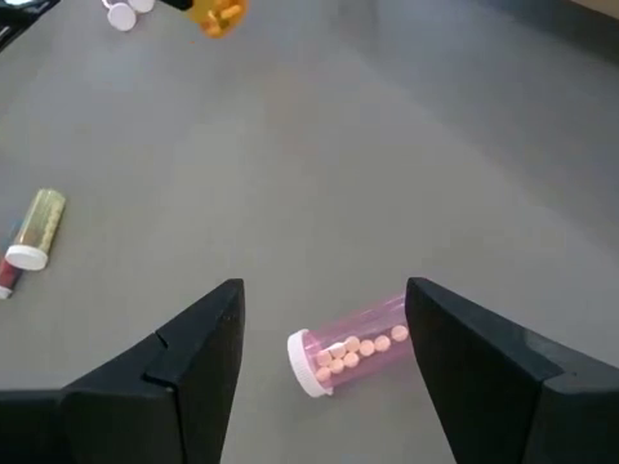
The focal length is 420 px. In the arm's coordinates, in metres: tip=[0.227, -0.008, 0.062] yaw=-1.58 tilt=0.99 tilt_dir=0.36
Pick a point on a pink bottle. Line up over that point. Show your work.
Pink bottle: at (346, 348)
Where the gripper would land: (419, 366)
Gap right in the image ≈ -0.024 m
Gap up in the image ≈ 0.006 m
Image right, in the arm's axes = (cos(yaw), sin(yaw)) = (cos(-1.58), sin(-1.58)) = (-0.009, -1.000)
Image up, in the arm's axes = (-sin(yaw), cos(yaw)) = (1.000, -0.009)
Move = gap right × image right + gap up × image up = -0.024 × (-0.009, -1.000) + 0.006 × (1.000, -0.009) = (0.006, 0.024) m
Target = tip + move = (0.227, -0.008) + (0.006, 0.024) = (0.233, 0.016) m
Length of the move = √(0.006² + 0.024²) = 0.025 m
Already lined up (within 0.02 m)? 0.025 ≥ 0.02, so no
